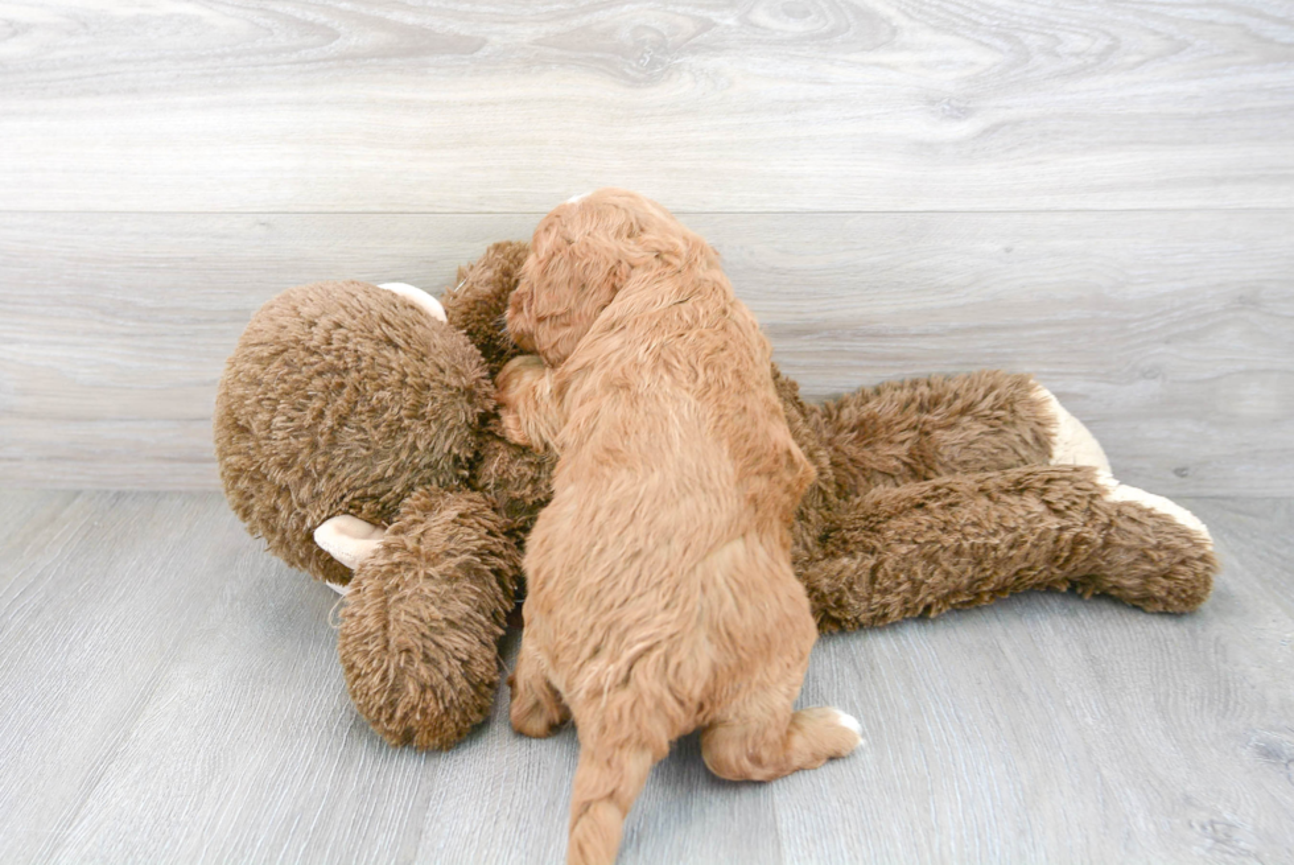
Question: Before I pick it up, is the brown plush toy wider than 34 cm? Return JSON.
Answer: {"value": false}

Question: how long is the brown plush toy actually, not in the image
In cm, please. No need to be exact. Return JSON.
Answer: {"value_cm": 50}

